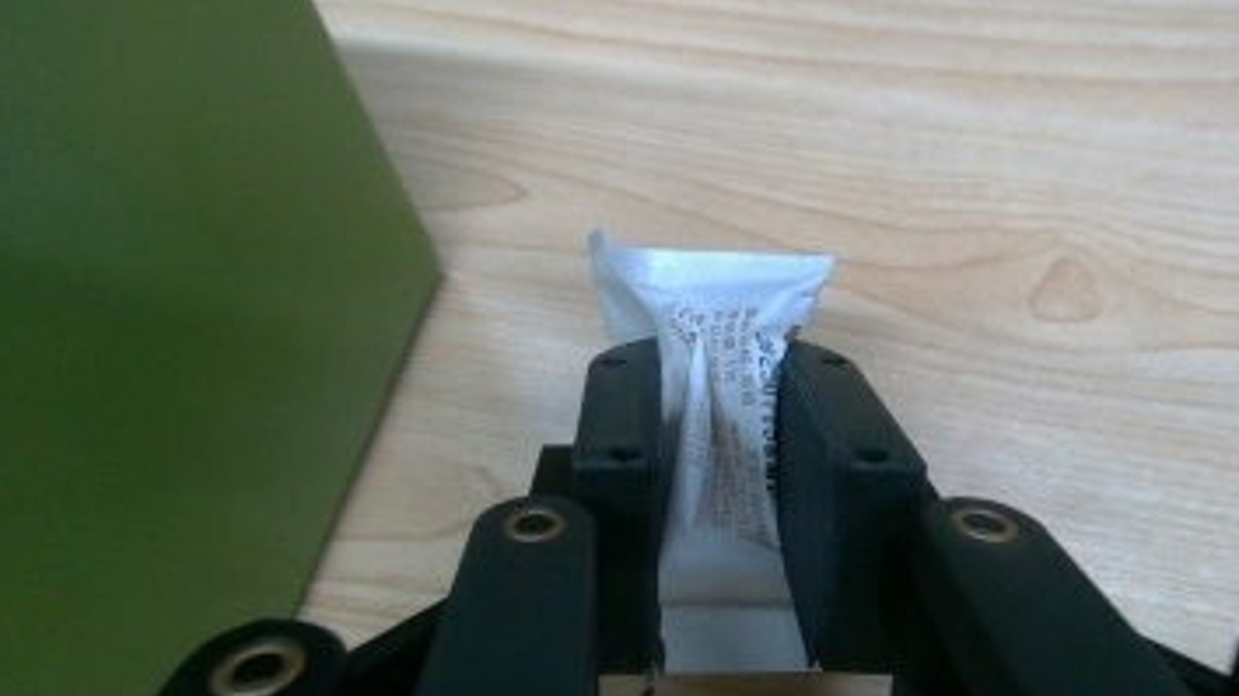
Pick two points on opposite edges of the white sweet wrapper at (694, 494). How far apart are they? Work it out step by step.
True size ≈ 5.0 cm
Edge pixels: (684, 670), (710, 255)
Size in the image = √((710 - 684)² + (670 - 255)²) = 416 px
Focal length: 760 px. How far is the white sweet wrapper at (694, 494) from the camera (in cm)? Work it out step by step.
Distance from the camera = focal length · true size / size in the image = 760 · 5.0 / 416 = 9.1 cm
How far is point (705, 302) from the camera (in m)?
0.095
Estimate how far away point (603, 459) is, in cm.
7.6
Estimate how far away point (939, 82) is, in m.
0.161
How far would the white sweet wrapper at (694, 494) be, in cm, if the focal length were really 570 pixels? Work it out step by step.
Distance from the camera = focal length · true size / size in the image = 570 · 5.0 / 416 = 6.9 cm
